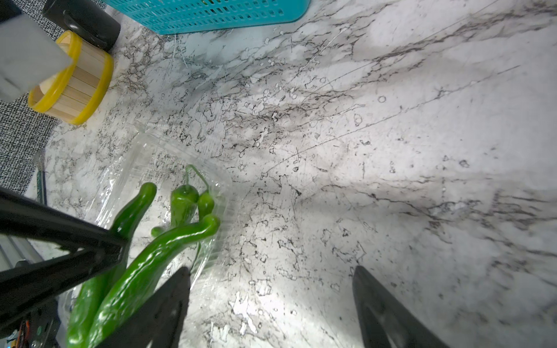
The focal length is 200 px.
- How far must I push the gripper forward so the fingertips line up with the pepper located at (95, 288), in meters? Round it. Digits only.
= 0.01
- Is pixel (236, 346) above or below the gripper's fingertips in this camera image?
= below
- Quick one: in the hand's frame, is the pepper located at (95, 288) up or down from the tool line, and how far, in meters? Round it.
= 0.02 down
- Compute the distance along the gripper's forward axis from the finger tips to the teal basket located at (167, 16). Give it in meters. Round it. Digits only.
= 0.27
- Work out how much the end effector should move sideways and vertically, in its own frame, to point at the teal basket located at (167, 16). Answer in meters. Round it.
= 0.15 to the left, then 0.14 up
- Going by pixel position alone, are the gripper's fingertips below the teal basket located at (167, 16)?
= yes
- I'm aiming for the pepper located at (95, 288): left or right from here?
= left
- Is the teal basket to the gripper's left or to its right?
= left
